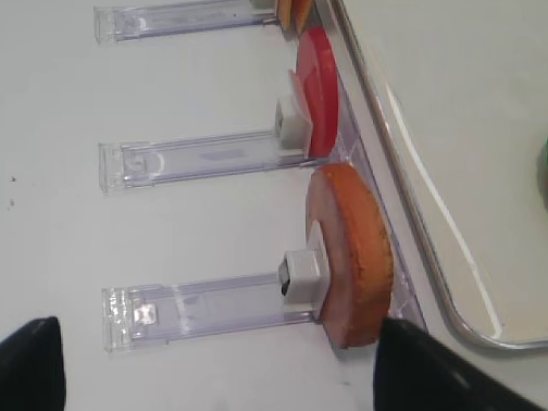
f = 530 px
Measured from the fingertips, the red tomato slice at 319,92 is 0.238m away.
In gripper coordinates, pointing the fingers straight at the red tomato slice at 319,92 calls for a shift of 0.065m to the right and 0.021m up.
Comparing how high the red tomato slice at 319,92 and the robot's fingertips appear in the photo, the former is higher.
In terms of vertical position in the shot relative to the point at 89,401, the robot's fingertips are further up.
